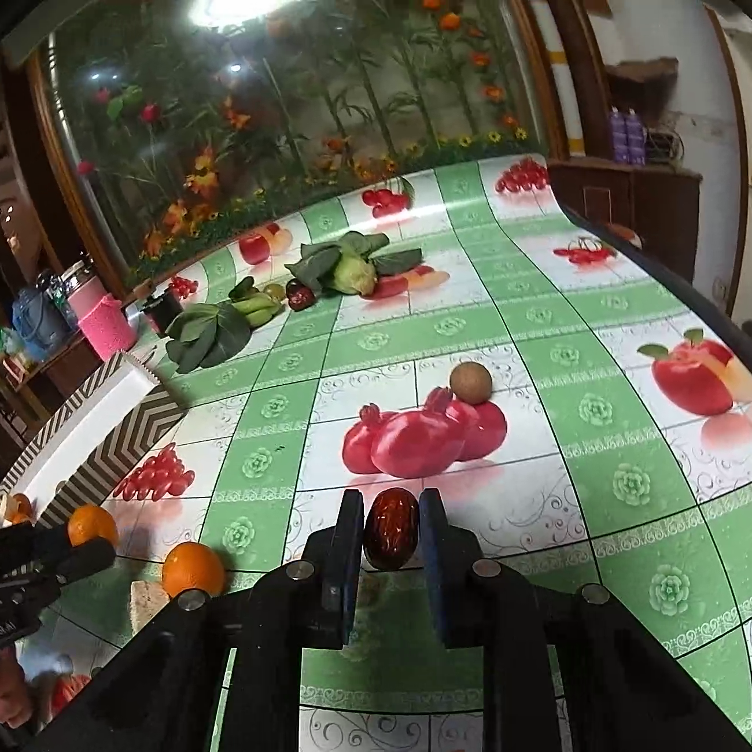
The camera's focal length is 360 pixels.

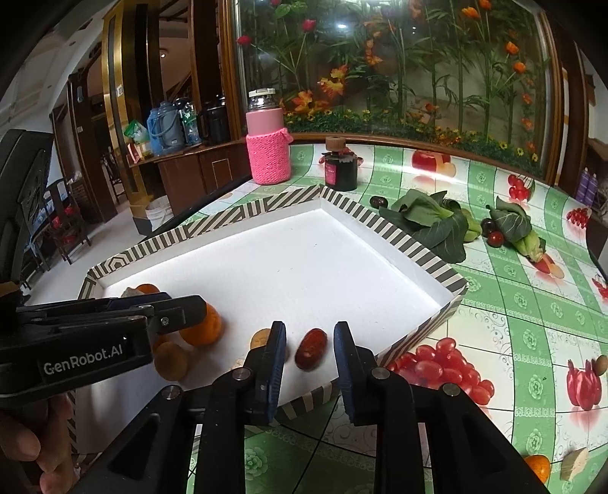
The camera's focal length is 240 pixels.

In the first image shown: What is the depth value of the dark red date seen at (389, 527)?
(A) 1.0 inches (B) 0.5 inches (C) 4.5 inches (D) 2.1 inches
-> C
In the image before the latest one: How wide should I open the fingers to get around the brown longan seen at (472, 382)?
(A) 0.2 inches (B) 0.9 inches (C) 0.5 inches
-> B
